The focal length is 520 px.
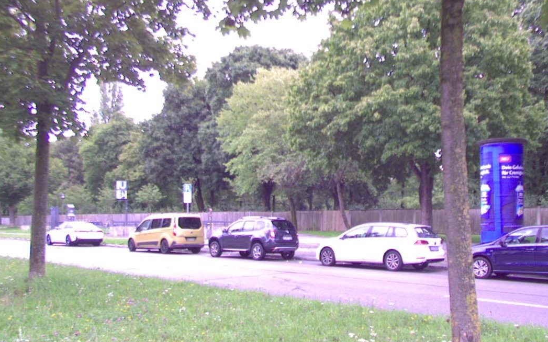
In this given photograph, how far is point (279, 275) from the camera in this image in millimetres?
14128

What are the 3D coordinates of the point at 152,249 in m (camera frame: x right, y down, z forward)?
(-5.59, 3.58, 24.87)

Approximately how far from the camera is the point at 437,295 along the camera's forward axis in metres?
9.63

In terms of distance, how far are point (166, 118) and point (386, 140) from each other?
46.6m

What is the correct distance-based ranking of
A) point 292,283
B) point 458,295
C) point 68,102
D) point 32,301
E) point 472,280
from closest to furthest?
point 32,301 → point 68,102 → point 458,295 → point 292,283 → point 472,280

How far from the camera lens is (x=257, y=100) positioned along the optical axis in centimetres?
4269

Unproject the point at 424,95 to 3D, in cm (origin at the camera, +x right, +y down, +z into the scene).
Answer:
(603, -295, 2062)

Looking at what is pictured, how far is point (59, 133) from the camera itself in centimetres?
978

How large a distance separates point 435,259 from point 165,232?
1327 centimetres

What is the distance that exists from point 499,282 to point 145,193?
5174cm

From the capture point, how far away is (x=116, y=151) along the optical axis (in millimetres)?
79603

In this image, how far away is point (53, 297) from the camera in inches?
338

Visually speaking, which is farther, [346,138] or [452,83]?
[346,138]

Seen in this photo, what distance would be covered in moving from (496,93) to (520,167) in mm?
5665

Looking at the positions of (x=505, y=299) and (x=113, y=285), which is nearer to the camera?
(x=505, y=299)

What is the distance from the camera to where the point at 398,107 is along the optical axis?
67.2 feet

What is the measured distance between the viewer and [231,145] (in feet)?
138

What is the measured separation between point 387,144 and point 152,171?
46342 millimetres

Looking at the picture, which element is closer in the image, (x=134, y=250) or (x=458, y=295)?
(x=458, y=295)

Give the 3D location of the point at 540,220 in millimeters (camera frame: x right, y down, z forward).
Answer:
(17084, 3037, 31649)

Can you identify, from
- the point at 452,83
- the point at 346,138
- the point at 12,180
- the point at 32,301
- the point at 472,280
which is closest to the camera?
the point at 452,83

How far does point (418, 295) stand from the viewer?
9.85m

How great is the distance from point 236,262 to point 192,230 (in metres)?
5.07
